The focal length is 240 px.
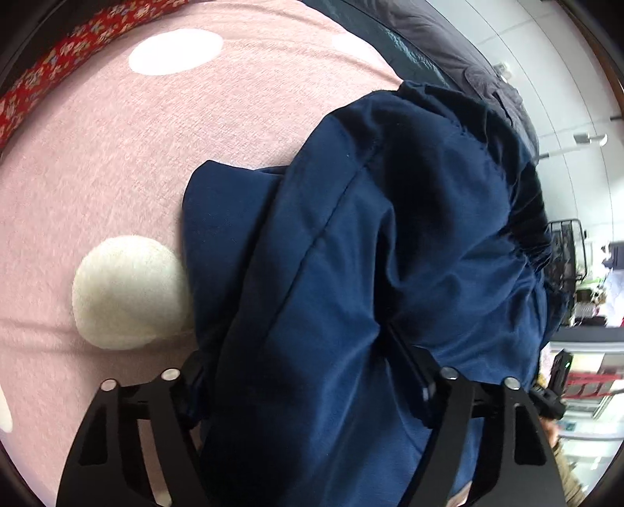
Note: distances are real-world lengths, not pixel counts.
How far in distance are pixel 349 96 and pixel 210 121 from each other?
0.133 m

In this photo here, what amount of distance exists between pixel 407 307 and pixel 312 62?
0.229m

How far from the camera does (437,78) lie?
1.743ft

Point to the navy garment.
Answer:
(351, 233)

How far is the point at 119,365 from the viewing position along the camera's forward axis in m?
0.096

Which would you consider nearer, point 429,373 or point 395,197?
point 429,373

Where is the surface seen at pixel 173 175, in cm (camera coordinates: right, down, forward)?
(-8.3, -5.2, 12.0)

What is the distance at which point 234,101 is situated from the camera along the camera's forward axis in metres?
0.138

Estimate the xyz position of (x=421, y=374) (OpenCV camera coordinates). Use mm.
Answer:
(38, 39, 70)

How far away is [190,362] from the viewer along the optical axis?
0.078 meters

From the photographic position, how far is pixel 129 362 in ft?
0.324

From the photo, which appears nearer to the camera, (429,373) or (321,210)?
(429,373)

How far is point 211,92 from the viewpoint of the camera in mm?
131

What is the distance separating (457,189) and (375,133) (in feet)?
0.163

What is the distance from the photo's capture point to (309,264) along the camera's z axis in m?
0.086

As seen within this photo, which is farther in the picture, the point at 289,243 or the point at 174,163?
the point at 174,163

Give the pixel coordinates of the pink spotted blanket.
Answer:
(97, 155)

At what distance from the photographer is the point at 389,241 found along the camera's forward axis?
100 millimetres

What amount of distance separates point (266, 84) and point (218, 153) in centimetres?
7.8
